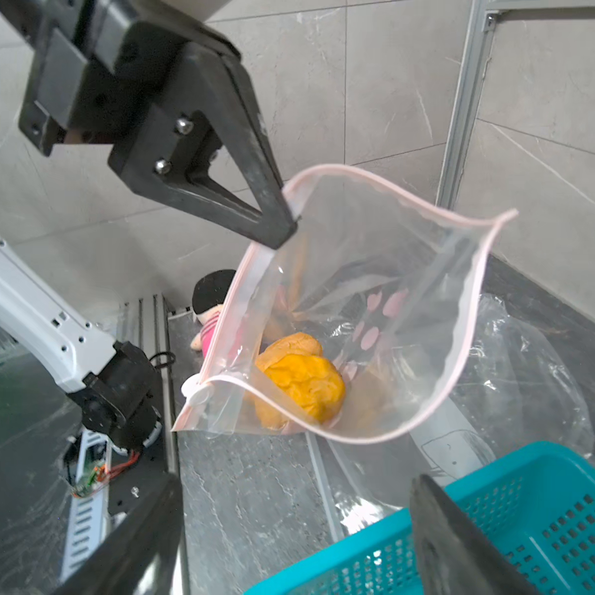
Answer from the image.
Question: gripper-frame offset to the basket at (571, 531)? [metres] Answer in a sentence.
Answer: The move is 0.257 meters to the right, 0.241 meters down and 0.132 meters forward.

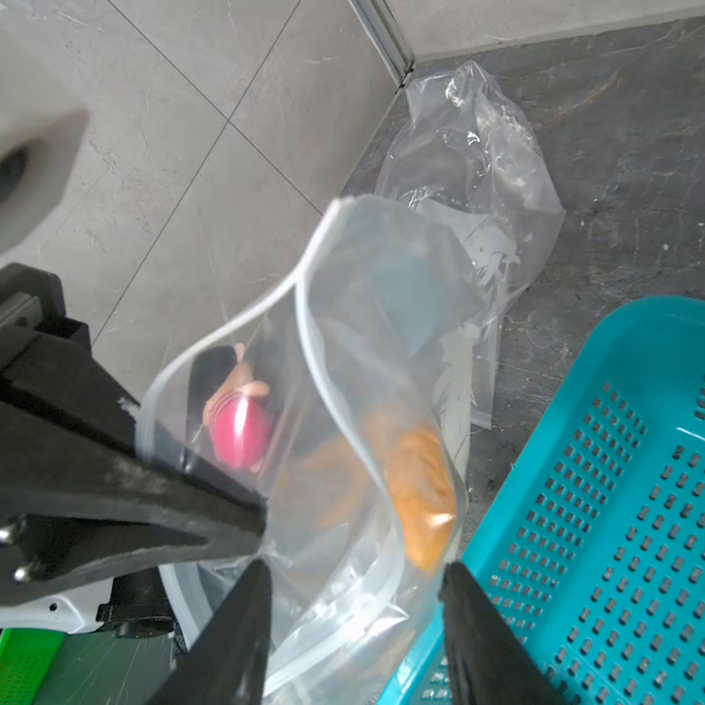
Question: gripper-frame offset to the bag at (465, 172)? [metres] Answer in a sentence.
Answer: The move is 0.112 meters to the right, 0.060 meters up and 0.415 meters forward.

